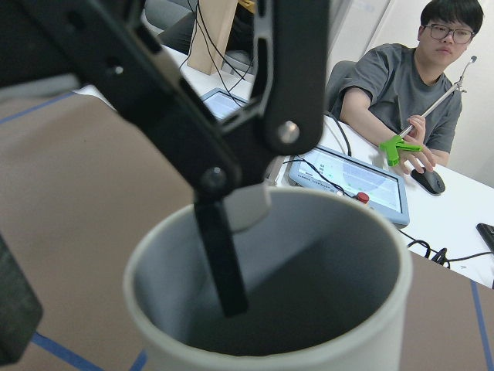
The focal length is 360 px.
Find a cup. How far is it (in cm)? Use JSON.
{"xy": [326, 266], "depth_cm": 14.3}
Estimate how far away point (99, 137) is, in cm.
61.3
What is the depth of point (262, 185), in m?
0.112
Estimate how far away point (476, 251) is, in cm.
86.4
